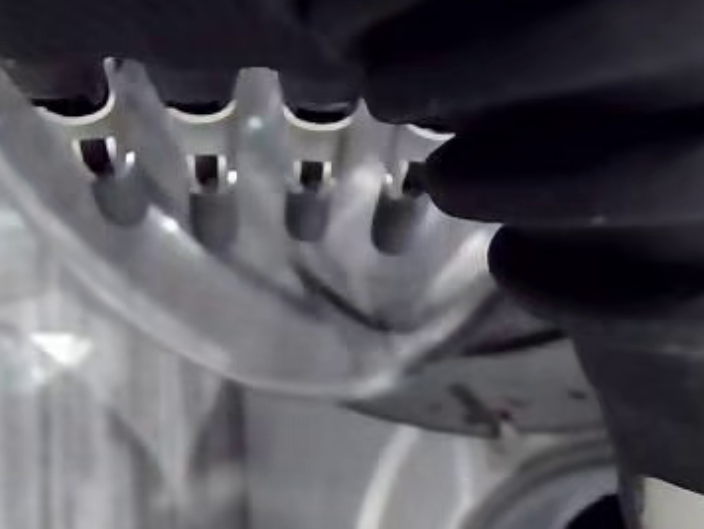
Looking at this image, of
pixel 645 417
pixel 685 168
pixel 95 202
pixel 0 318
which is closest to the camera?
pixel 685 168

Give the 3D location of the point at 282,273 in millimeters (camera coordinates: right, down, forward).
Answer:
(-29, 4, 247)

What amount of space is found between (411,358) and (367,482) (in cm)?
24.2

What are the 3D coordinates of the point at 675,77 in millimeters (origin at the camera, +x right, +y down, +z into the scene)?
(23, -13, 50)

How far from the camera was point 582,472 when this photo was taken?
0.34m

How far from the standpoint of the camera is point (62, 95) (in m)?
0.11

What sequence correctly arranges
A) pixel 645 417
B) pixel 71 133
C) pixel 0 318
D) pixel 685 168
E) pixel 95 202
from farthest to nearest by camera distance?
pixel 0 318
pixel 95 202
pixel 71 133
pixel 645 417
pixel 685 168

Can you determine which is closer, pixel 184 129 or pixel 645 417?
pixel 645 417

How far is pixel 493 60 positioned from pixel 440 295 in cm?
18.5

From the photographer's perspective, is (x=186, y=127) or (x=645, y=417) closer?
(x=645, y=417)

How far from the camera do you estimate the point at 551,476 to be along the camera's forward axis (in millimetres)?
351

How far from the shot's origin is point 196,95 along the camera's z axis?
115 millimetres

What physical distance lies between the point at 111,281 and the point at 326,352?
0.299 feet

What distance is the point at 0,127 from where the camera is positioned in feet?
0.68

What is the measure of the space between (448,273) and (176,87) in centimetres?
14.7

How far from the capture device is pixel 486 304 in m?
0.23

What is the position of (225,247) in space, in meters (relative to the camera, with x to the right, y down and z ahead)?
(-0.051, -0.007, 0.238)

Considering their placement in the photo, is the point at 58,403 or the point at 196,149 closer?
the point at 196,149

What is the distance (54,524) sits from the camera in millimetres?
500

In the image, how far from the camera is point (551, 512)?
37.4 centimetres

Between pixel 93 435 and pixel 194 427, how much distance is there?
107mm

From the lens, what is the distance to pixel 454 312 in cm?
23.9

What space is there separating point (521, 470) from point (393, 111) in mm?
336
